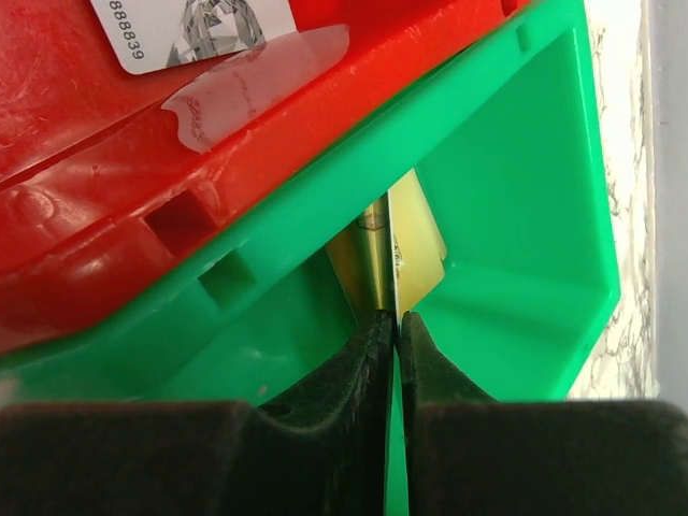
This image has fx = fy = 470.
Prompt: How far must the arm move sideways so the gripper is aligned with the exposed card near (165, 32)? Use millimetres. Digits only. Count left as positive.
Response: 58

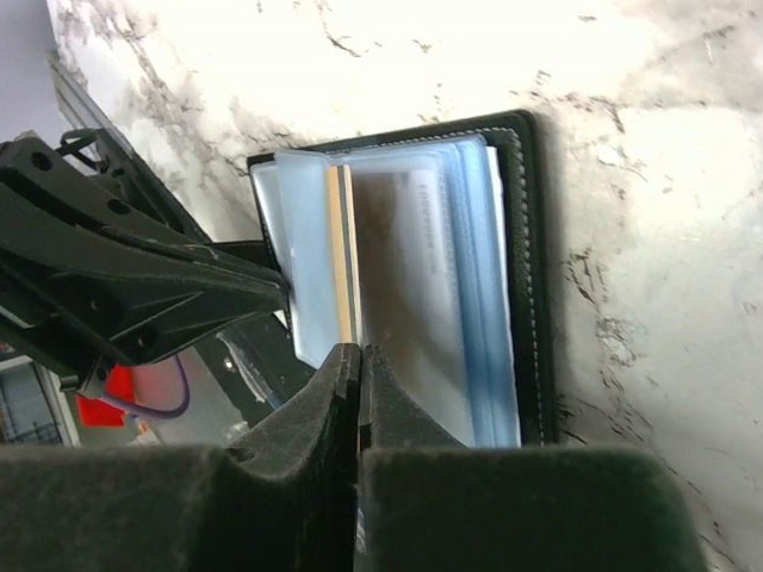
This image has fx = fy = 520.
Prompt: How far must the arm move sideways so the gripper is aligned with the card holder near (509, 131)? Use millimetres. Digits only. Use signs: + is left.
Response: -35

